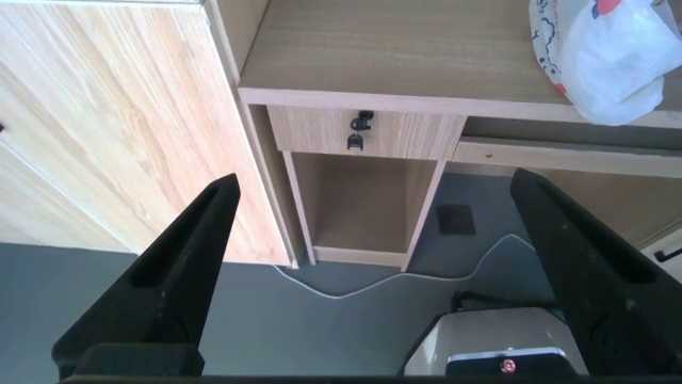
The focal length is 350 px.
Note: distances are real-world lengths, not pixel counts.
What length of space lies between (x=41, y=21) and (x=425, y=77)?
0.479 meters

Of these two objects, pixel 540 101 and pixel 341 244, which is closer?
pixel 540 101

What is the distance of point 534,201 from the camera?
0.384ft

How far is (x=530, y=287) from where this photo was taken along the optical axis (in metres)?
1.038

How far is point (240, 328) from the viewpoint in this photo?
996mm

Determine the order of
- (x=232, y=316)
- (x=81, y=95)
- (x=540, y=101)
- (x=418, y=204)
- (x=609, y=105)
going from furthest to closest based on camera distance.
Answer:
(x=232, y=316), (x=418, y=204), (x=81, y=95), (x=540, y=101), (x=609, y=105)

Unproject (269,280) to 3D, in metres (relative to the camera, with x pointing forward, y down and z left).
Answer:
(1.071, 0.245, 0.209)

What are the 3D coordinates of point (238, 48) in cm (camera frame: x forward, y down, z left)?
(47.1, -20.2, 13.4)

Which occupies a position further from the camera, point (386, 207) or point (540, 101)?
point (386, 207)

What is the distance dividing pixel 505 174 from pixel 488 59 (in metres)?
0.850

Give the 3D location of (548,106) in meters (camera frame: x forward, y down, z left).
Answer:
(0.457, -0.122, -0.275)

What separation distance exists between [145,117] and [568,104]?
600 millimetres

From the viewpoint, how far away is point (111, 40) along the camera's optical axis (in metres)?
0.429

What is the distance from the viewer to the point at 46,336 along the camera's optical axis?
1004mm

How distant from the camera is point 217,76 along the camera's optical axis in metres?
0.462

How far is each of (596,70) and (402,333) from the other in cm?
79.3

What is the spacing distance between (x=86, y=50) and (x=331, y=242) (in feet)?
2.290

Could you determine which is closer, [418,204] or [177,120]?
[177,120]

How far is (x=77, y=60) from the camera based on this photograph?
18.02 inches

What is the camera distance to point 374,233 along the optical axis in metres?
1.004

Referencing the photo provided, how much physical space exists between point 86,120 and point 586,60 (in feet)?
2.274

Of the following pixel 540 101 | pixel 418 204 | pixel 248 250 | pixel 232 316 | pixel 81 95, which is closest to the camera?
pixel 540 101

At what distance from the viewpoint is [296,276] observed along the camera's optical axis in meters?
1.073
